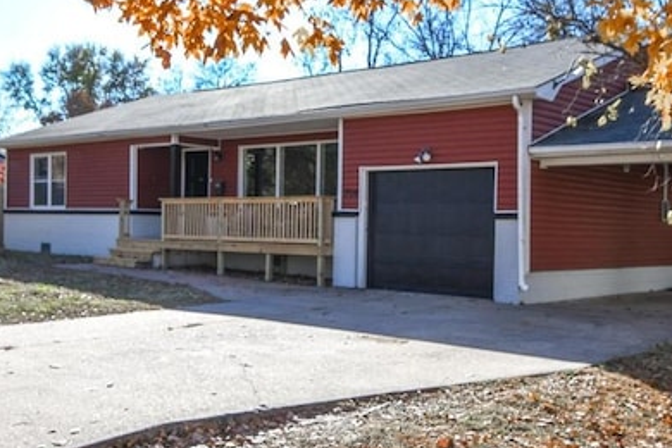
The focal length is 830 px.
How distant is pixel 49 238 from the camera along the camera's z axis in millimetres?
21256

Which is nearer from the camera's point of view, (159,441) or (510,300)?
(159,441)

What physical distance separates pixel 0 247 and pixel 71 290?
37.6 ft

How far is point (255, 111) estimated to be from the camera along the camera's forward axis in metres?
16.7

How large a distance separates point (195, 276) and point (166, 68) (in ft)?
35.6

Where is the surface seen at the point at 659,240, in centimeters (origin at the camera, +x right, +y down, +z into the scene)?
(643, 33, 1632)

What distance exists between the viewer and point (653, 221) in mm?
16124

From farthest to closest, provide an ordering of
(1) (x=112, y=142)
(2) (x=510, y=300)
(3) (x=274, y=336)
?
(1) (x=112, y=142)
(2) (x=510, y=300)
(3) (x=274, y=336)

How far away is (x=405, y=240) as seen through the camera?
13.8 meters

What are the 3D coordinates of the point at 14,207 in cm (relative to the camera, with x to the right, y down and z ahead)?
(-849, -43, 2238)

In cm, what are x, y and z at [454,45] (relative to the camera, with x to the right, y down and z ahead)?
(442, -667, 3100)

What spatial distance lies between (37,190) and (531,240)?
1430 centimetres

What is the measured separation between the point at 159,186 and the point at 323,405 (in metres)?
14.4

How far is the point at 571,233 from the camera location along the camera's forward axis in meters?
13.5

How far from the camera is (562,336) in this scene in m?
9.42

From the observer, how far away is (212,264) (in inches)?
720

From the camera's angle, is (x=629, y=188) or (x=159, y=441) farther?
(x=629, y=188)

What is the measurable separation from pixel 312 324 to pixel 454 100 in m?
4.62

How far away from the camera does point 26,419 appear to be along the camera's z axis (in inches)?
212

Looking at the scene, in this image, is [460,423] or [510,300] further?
[510,300]

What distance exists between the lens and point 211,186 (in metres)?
18.5

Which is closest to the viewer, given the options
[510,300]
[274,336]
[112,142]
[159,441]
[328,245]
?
[159,441]

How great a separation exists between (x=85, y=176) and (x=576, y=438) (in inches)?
667
